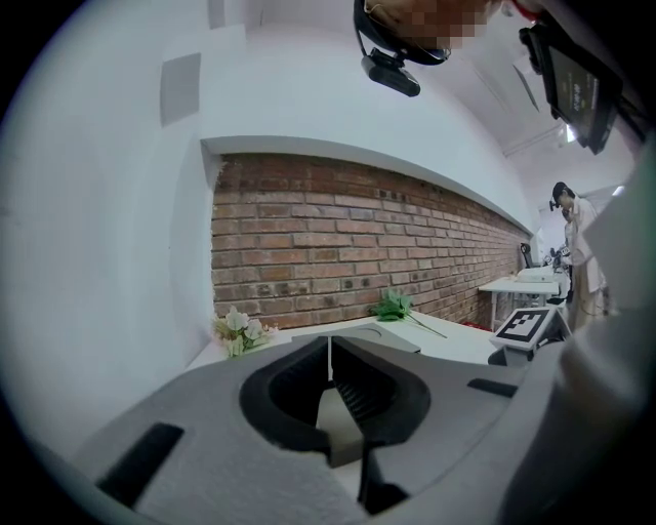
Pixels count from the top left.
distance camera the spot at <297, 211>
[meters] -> 0.575
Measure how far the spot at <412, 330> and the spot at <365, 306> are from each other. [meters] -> 0.220
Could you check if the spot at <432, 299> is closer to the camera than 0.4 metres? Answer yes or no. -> No
